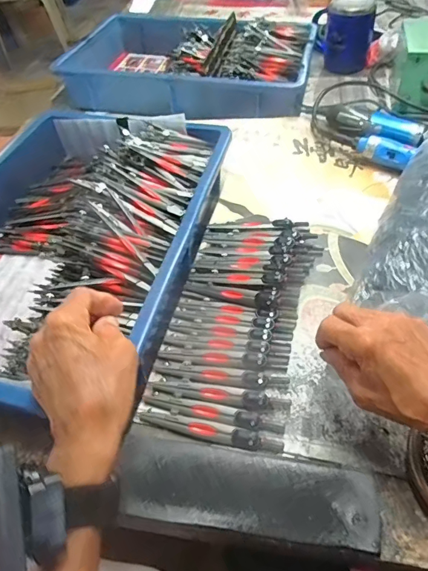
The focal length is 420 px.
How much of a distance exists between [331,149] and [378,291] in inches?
11.90

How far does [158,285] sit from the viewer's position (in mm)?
396

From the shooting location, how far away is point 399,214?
0.475 m

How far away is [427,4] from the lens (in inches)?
40.70

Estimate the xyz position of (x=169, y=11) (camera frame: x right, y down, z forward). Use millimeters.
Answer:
(-114, -706, 1074)

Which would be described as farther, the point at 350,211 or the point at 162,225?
the point at 350,211

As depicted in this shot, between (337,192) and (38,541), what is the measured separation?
1.713 ft

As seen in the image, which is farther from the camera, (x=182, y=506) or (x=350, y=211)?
(x=350, y=211)

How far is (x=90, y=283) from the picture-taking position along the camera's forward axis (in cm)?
39.6

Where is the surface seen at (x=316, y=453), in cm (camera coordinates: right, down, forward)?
(8.6, 14.1, 34.9)

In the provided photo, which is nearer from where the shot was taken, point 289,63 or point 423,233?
point 423,233

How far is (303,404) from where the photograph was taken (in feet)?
1.249

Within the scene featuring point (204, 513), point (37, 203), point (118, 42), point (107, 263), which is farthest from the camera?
point (118, 42)

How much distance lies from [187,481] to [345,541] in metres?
0.122

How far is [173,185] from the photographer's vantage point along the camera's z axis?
1.612ft

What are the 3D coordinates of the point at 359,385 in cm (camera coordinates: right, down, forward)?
(10.5, 7.1, 30.0)

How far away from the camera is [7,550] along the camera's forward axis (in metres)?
0.179

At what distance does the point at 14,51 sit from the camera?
241.4 cm

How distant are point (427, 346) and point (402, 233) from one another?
0.192 meters

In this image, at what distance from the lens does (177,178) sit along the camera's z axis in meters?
0.498

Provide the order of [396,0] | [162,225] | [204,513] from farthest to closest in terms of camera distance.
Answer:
[396,0], [162,225], [204,513]

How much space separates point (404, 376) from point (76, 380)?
20.9 cm

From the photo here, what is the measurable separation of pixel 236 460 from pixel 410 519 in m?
0.137
